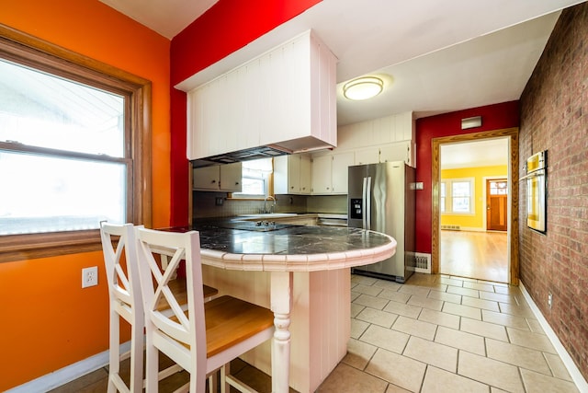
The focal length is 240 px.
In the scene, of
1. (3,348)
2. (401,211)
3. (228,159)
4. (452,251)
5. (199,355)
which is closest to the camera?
(199,355)

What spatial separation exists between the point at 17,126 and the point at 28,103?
177 millimetres

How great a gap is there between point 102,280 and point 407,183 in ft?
12.0

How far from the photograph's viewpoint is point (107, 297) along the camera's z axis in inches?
69.4

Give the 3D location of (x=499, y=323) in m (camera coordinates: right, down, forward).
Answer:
(1.96, 1.21, 2.27)

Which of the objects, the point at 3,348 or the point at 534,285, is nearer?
the point at 3,348

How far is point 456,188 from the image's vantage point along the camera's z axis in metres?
9.43

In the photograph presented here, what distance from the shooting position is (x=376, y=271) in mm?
3584

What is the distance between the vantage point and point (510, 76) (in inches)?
106

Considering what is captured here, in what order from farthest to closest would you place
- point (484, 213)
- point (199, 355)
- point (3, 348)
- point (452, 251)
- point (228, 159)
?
point (484, 213) → point (452, 251) → point (228, 159) → point (3, 348) → point (199, 355)

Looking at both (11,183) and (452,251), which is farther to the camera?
(452,251)

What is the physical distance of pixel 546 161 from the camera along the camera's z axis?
6.89 feet

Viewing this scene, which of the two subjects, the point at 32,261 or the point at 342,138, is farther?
the point at 342,138

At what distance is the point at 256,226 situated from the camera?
2.08m

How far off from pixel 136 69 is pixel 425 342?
3287 mm

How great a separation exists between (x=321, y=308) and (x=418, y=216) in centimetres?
316

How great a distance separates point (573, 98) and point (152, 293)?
9.22 feet

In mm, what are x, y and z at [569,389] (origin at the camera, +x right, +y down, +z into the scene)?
(1705, 1196, 1471)

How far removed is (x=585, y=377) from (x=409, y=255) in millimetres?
2194

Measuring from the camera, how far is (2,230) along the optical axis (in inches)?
56.2

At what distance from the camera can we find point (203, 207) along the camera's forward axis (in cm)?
303

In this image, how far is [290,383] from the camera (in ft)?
4.73

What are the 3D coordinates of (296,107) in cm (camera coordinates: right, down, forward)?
(1, -58, 154)
